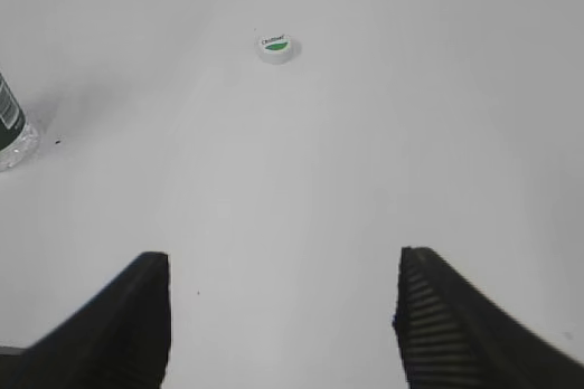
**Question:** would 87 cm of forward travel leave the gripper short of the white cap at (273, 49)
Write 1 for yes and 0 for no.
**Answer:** 0

